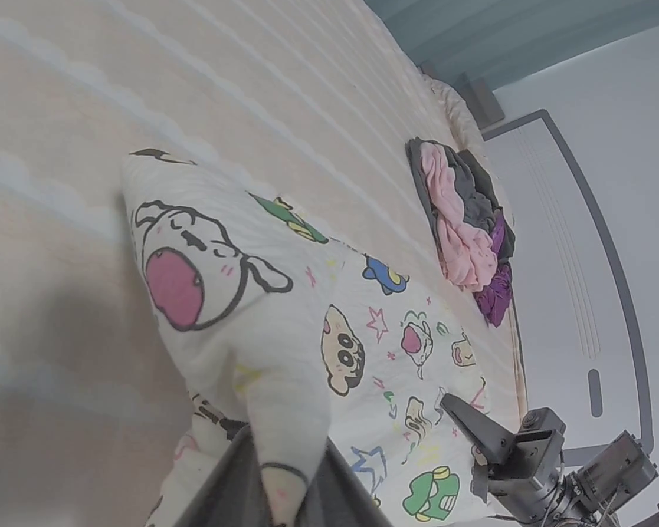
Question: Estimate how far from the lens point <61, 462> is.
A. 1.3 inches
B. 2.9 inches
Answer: B.

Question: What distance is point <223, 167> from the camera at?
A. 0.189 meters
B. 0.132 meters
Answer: A.

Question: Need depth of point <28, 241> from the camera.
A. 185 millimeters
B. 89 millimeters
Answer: B.

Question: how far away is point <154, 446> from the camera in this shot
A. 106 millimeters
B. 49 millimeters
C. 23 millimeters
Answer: A.

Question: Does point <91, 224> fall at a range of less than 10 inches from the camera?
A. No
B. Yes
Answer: B.

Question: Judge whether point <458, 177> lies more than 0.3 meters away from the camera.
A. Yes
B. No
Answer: A.

